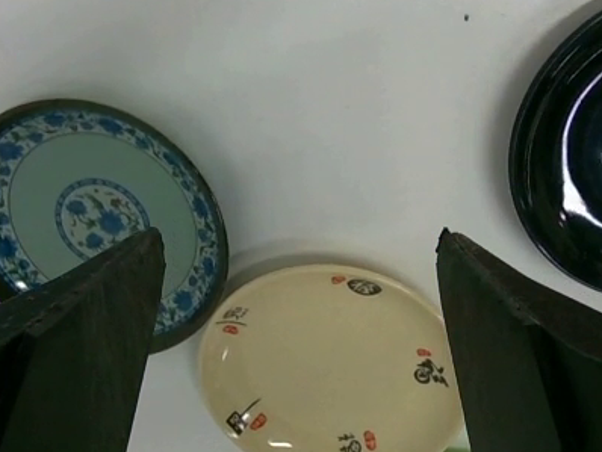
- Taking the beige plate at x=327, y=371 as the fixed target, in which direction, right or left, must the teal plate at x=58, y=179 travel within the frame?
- right
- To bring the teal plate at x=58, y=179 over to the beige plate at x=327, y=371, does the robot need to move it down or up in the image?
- down
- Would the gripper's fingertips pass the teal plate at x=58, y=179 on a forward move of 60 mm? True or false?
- false
